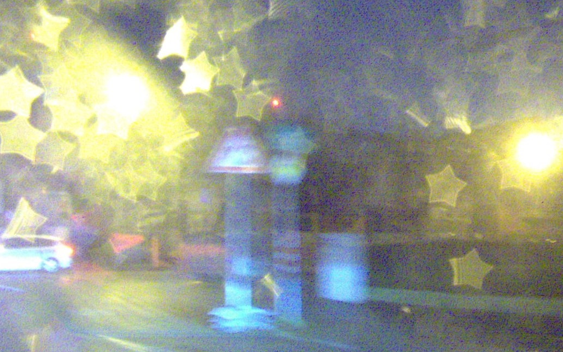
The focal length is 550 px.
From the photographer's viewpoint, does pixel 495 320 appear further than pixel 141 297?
No

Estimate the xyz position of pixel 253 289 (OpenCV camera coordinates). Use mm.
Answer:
(-751, 3017, 14653)

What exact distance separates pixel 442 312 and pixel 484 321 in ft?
3.14

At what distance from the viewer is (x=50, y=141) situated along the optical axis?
4209 cm

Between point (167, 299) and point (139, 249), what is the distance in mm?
19280

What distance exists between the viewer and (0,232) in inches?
1112

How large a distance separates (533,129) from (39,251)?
5018cm

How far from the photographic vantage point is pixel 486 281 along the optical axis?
41.0 feet

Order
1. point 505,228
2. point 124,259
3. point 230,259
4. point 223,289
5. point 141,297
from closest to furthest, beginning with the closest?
point 141,297
point 223,289
point 230,259
point 124,259
point 505,228

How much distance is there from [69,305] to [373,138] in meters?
17.9

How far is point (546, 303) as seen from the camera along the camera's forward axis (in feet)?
30.7

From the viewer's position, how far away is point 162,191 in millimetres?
38143

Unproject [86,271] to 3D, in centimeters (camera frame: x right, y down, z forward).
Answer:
(-976, 468, 2708)

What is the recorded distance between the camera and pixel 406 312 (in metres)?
10.4

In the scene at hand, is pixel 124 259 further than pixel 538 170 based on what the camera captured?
No

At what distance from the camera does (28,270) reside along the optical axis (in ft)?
75.7

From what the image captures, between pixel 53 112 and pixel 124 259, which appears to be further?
pixel 53 112

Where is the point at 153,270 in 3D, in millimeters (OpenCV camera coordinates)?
(-6711, 4819, 28283)

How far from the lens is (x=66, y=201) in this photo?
94.3 feet

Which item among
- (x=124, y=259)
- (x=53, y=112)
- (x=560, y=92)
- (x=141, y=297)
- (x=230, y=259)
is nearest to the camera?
(x=560, y=92)

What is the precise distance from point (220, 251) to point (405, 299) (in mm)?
7608

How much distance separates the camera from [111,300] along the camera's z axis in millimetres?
12402

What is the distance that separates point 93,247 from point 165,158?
777cm
